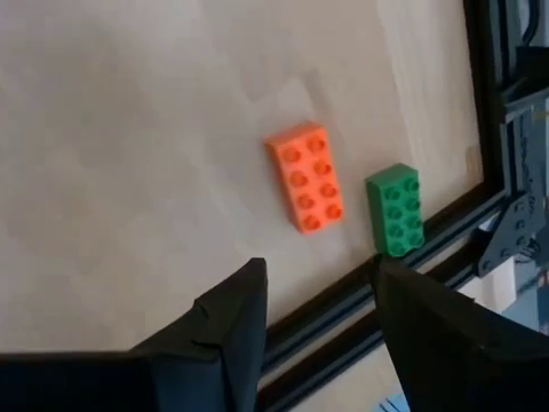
1. Going by the photo, to move the orange block at (299,148) to where the green block at (392,184) is, would you go right or left?
right
2. Is the green block at (392,184) narrow enough for the jaws at an opening of 20 mm?
no
3. Does the orange block at (299,148) measure narrower than 14 mm?
no
